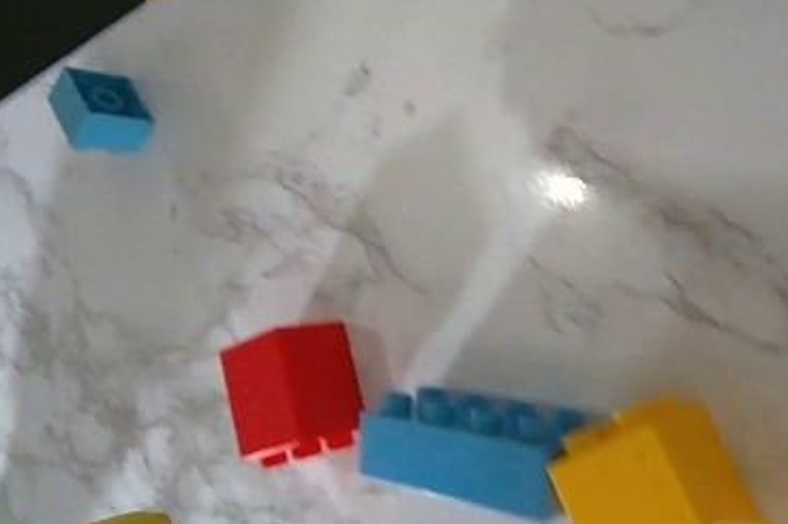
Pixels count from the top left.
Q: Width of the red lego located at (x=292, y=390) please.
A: approximately 4.4 centimetres
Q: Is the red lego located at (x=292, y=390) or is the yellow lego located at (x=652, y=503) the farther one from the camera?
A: the red lego
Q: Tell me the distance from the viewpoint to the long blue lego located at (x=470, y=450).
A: approximately 22.3 centimetres
